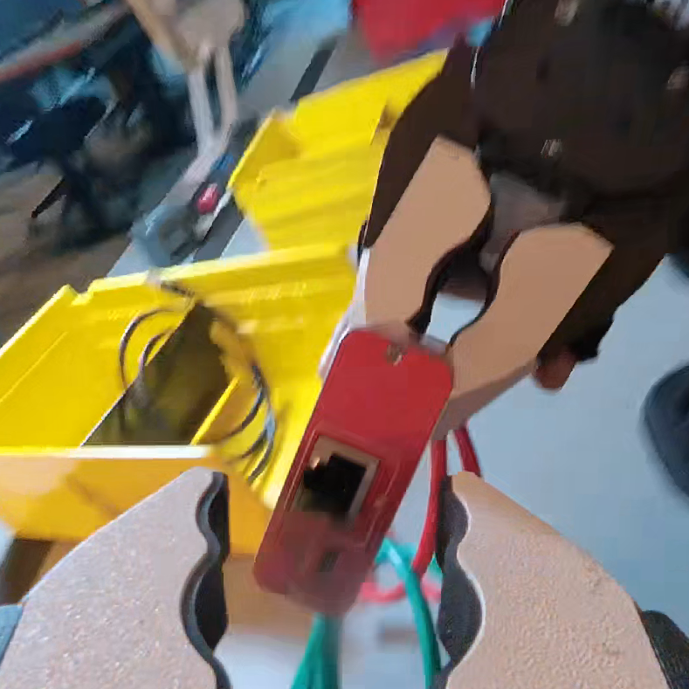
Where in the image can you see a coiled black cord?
(259,412)

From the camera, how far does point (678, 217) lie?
9.13 inches

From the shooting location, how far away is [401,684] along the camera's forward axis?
1.066ft

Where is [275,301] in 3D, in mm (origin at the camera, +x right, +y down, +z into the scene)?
(-53, -23, 567)

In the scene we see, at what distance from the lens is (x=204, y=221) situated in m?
1.052

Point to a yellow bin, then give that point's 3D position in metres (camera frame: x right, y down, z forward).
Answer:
[59, 416], at (-0.247, 0.070, 0.610)

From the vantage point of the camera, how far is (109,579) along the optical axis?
92 mm

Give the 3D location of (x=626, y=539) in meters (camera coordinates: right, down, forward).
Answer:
(0.149, 0.106, 0.359)

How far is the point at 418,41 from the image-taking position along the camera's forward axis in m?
1.474

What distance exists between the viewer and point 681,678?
7.5 cm

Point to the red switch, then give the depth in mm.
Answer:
(350,462), 139 mm

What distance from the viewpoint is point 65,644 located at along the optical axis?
0.079 m

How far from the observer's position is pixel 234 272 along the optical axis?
1.855ft
